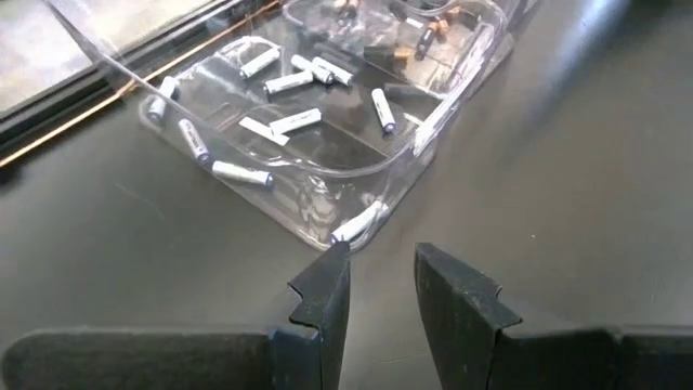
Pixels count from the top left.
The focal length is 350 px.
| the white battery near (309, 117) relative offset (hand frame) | Left: 44 mm, up: 19 mm, forward: 199 mm. |
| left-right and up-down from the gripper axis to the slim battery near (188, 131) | Left: 137 mm, up: 11 mm. |
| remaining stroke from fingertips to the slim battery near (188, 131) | 179 mm. |
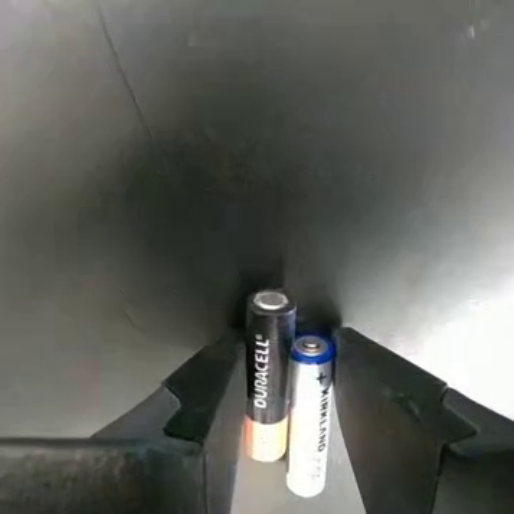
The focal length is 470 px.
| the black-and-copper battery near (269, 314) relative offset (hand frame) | Left: 5 mm, up: 14 mm, back: 11 mm. |
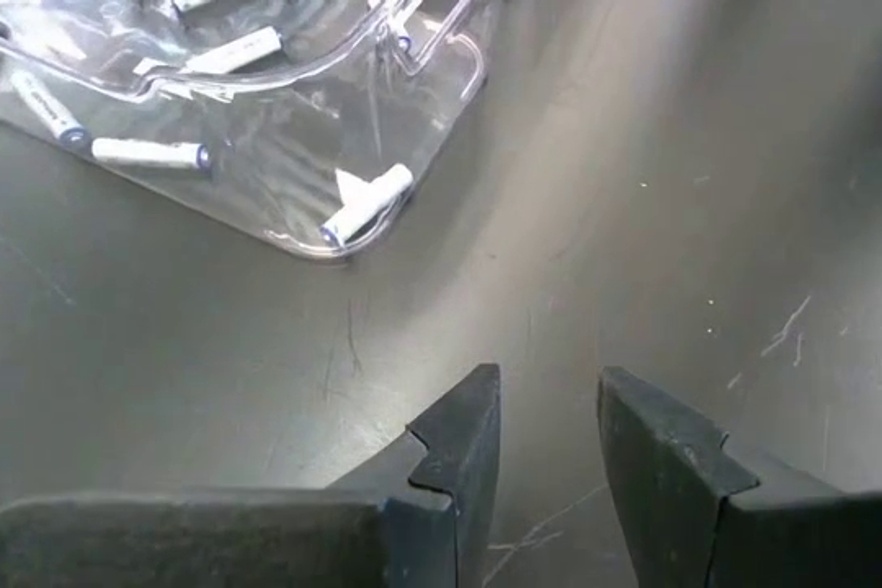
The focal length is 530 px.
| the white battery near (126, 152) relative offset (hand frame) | Left: 167 mm, up: 38 mm, forward: 130 mm. |
